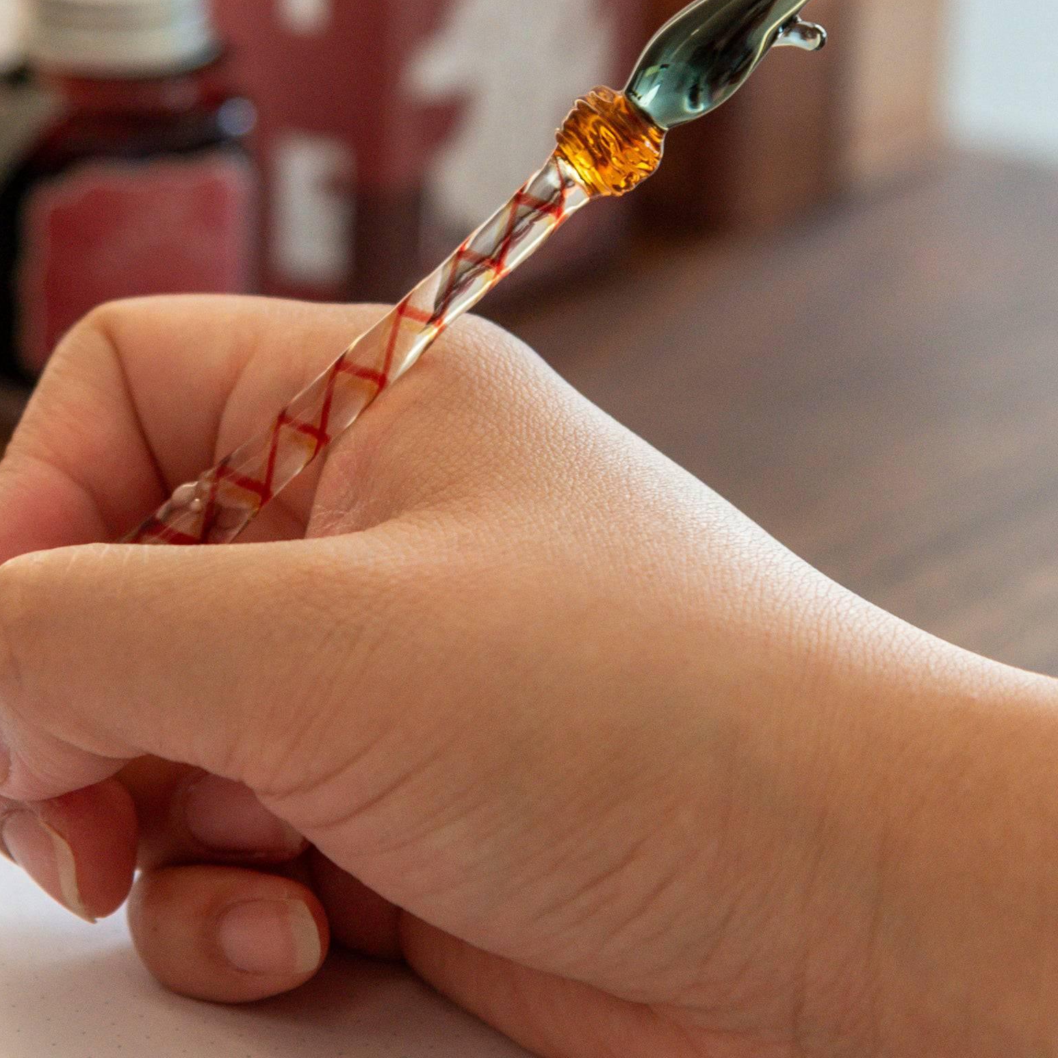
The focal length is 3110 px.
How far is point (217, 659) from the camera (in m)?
0.331
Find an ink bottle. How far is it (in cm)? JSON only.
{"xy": [113, 157], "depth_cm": 51.6}
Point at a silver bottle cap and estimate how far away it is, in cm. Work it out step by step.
Pixel: (118, 7)
Endpoints: (24, 5), (209, 8)
Apparent size = √((209 − 24)² + (8 − 5)²) = 185 px
True size ≈ 3.1 cm
Distance from the camera = focal length × true size / apparent size = 3110 × 3.1 / 185 = 52.1 cm
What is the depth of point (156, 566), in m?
0.335
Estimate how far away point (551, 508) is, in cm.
34.3
